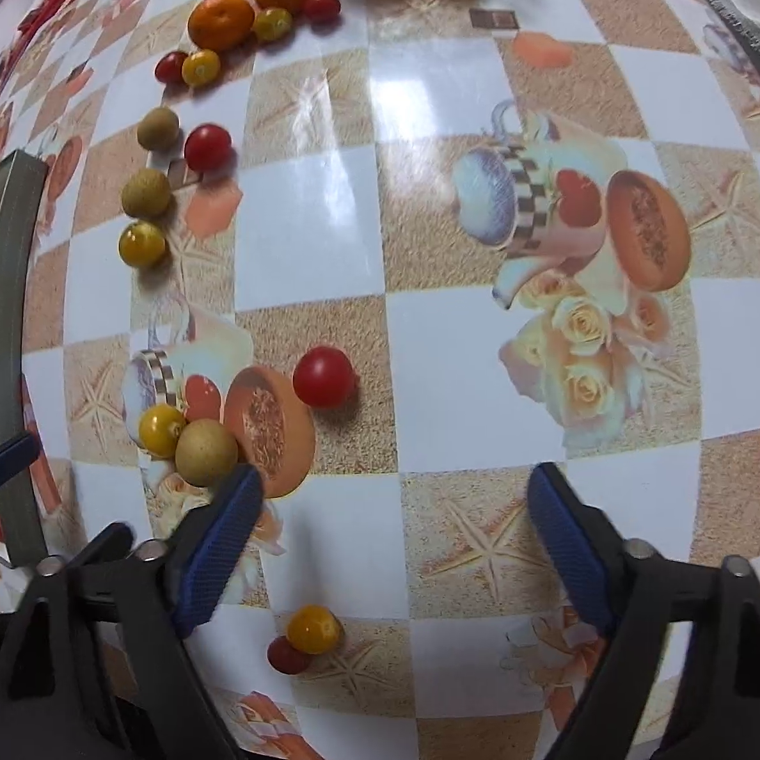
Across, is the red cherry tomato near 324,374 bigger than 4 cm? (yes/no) No.
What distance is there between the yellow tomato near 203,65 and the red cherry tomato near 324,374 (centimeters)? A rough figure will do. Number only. 18
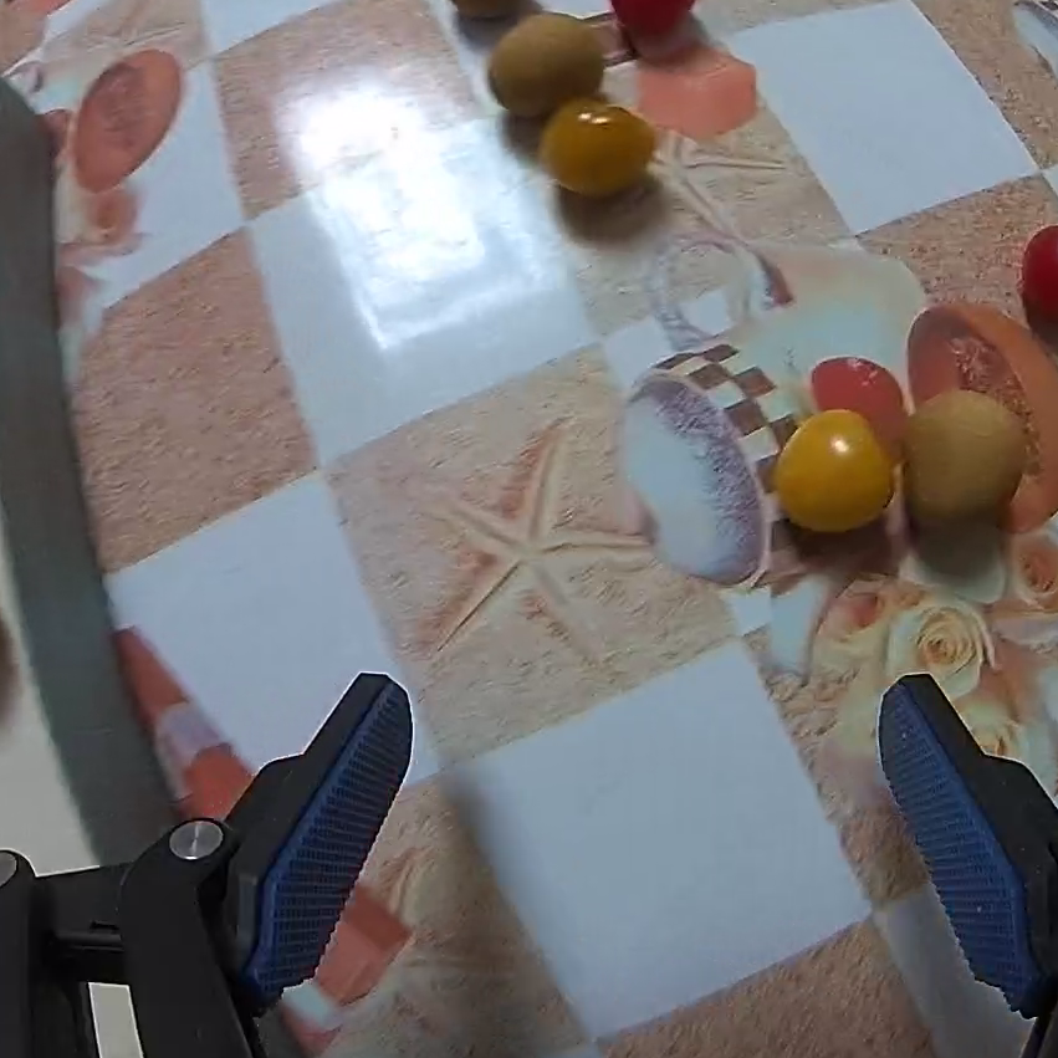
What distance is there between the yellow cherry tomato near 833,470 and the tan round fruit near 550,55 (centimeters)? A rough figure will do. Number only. 11
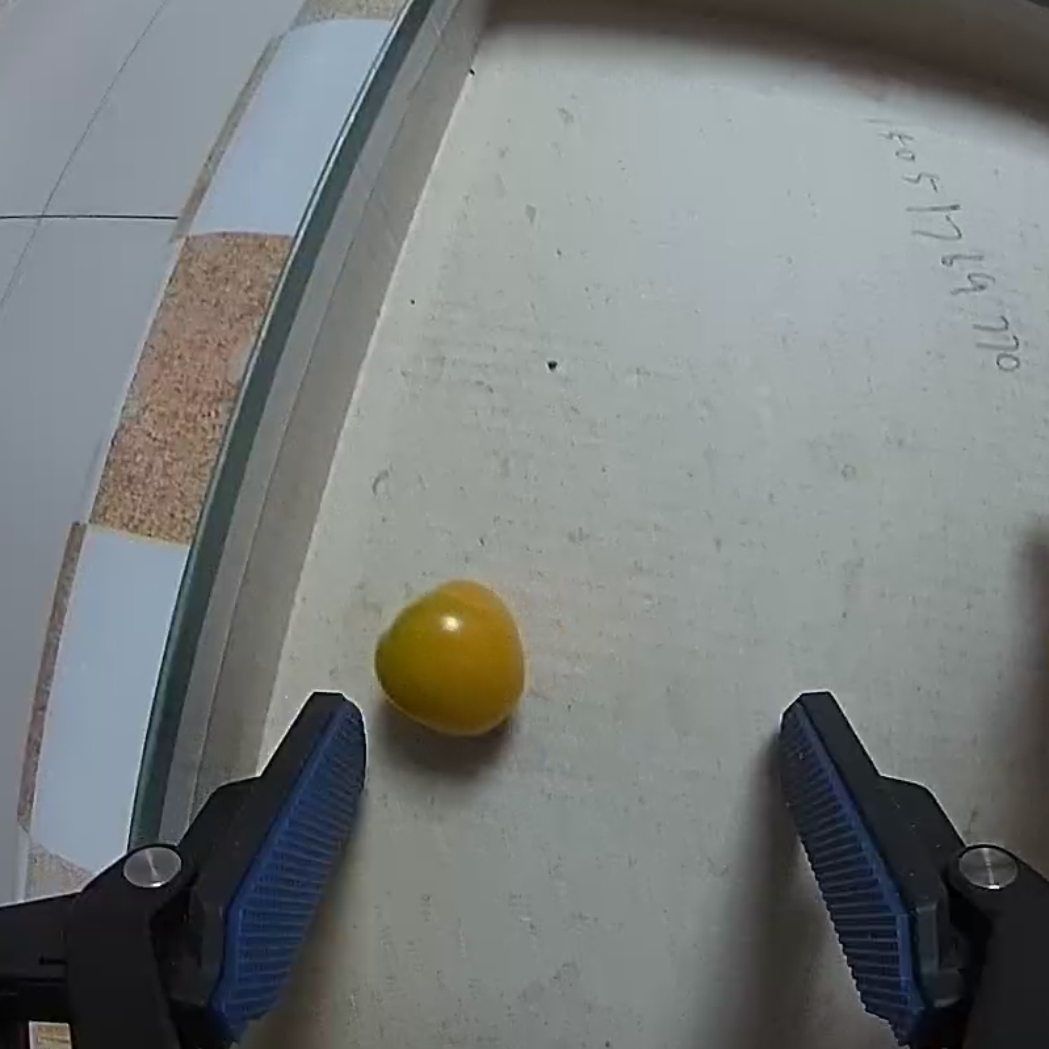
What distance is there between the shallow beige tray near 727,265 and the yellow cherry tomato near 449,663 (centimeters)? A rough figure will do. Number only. 9
